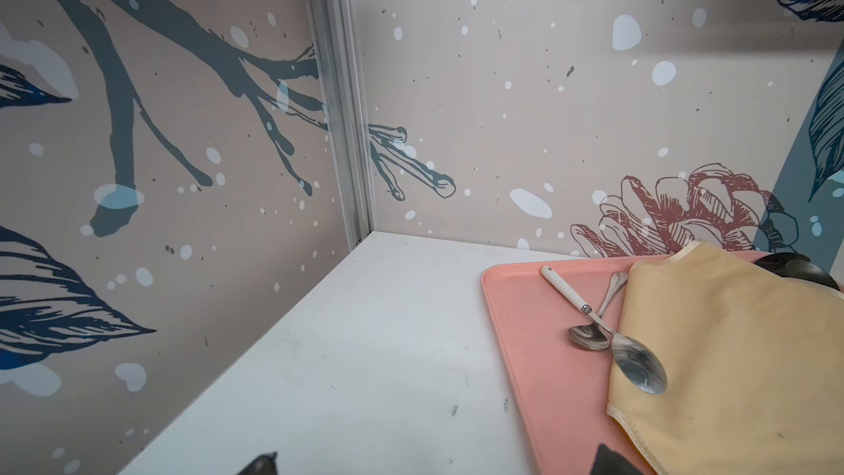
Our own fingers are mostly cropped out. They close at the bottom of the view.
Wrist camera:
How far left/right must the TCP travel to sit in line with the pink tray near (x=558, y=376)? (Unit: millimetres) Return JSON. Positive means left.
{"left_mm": -99}
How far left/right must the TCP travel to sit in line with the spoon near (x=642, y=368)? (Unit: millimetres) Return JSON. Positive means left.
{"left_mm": -163}
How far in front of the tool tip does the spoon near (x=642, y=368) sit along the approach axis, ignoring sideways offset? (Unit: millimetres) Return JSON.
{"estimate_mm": 142}
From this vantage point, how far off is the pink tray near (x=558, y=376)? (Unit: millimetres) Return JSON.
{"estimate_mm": 270}
